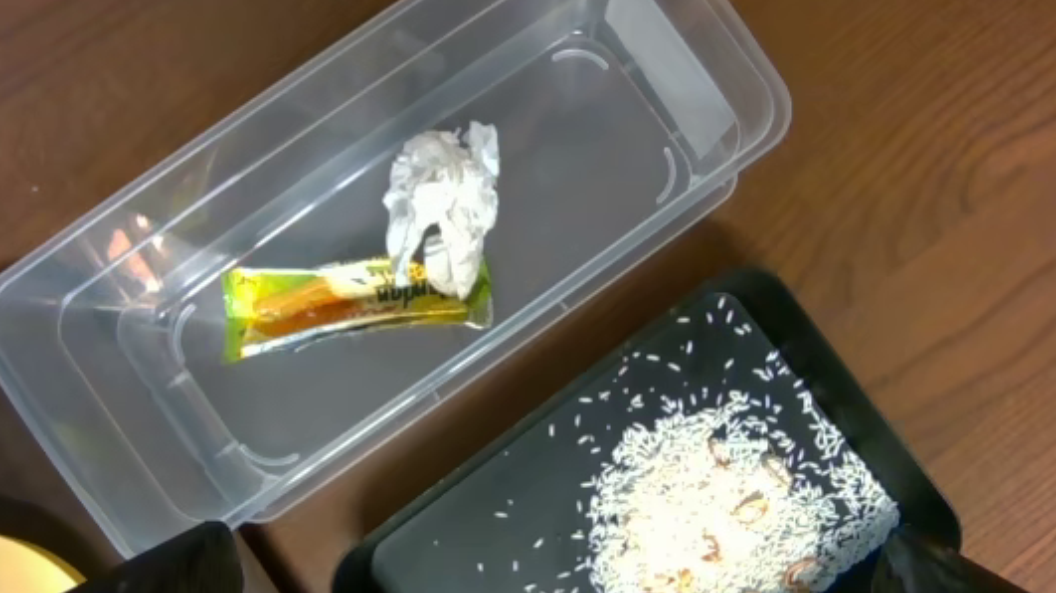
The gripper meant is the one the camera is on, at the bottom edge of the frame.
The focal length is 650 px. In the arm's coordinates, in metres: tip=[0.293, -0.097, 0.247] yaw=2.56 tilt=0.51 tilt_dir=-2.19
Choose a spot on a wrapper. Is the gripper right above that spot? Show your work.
Wrapper: at (349, 299)
Spot straight below the gripper: (542, 446)
Error right in the picture ≈ -0.097 m
Error up in the picture ≈ 0.075 m
Picture right, in the arm's axes = (cos(yaw), sin(yaw)) = (cos(2.56), sin(2.56)) = (-0.836, 0.549)
Picture up, in the arm's axes = (-sin(yaw), cos(yaw)) = (-0.549, -0.836)
Move = error right × picture right + error up × picture up = -0.097 × (-0.836, 0.549) + 0.075 × (-0.549, -0.836) = (0.040, -0.116) m
New position = tip + move = (0.293, -0.097) + (0.040, -0.116) = (0.333, -0.213) m
Length of the move = √(0.040² + (-0.116)²) = 0.123 m
Lined up (within 0.02 m)? 0.123 ≥ 0.02, so no
